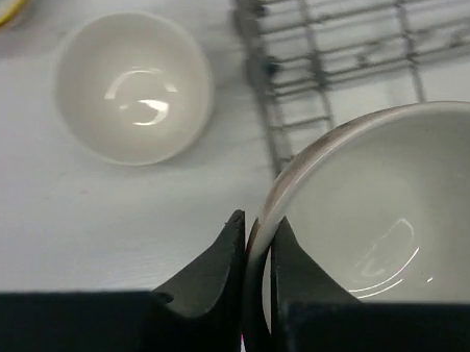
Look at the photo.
| object width the white bowl at column 133, row 95 (meters) | 0.11 |
| which nearer the white bowl at column 133, row 95 or the rack | white bowl |
